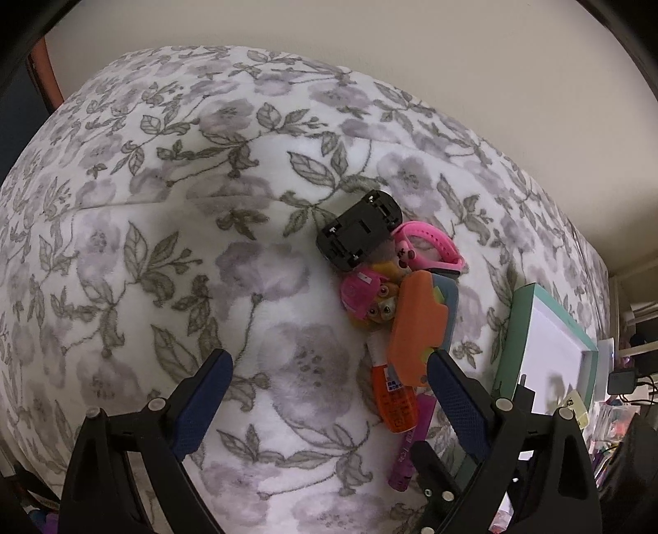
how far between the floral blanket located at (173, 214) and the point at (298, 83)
Around 226 mm.
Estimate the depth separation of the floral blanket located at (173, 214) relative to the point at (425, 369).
35 mm, approximately.
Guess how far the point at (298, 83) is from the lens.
Somewhere near 244 mm.
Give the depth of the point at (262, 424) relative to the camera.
149 mm.
